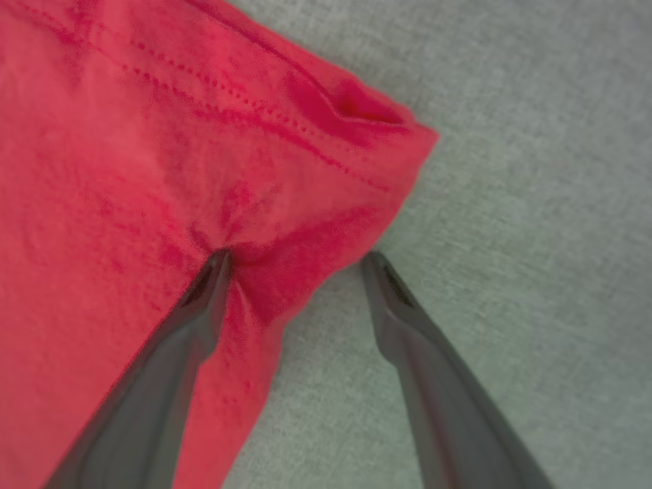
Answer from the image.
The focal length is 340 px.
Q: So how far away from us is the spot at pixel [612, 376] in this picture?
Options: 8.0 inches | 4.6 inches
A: 4.6 inches
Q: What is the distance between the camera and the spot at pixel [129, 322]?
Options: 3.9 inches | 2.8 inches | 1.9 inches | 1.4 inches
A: 3.9 inches
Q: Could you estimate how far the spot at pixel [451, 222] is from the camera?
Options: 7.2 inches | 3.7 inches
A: 3.7 inches
